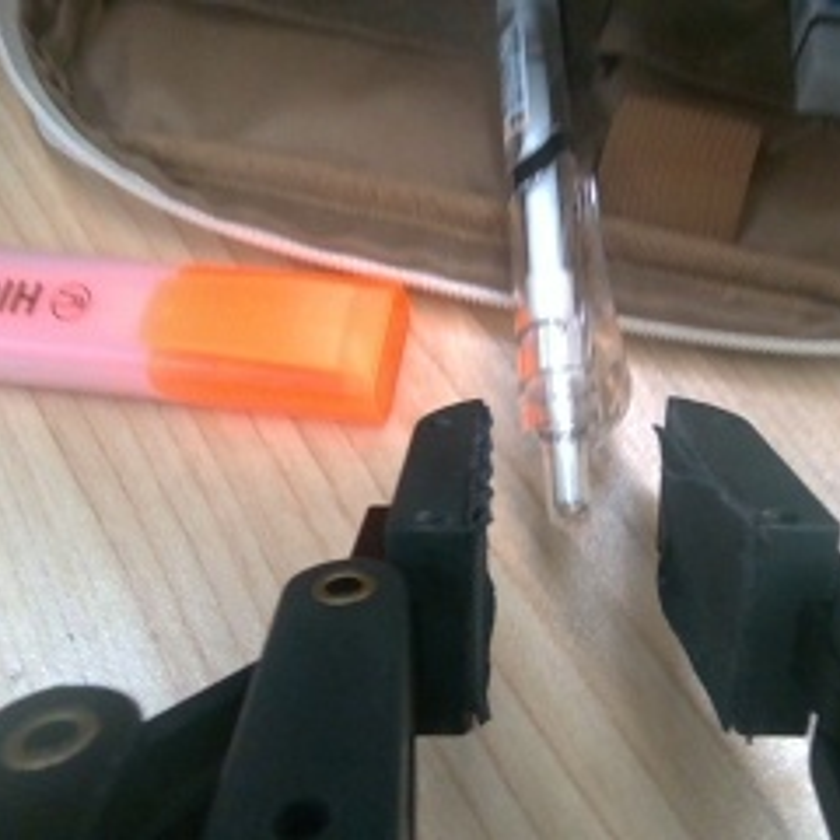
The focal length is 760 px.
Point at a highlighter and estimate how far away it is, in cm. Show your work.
Location: (218, 337)
Edge pixels: (80, 390), (93, 261)
Apparent span = √((93 - 80)² + (390 - 261)²) = 130 px
Physical span ≈ 2.3 cm
Depth = focal length · physical span / apparent span = 760 · 2.3 / 130 = 13.4 cm
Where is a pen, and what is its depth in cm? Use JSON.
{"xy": [568, 344], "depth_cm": 9.8}
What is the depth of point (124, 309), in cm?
12.9
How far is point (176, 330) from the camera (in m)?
0.126
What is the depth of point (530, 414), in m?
0.098
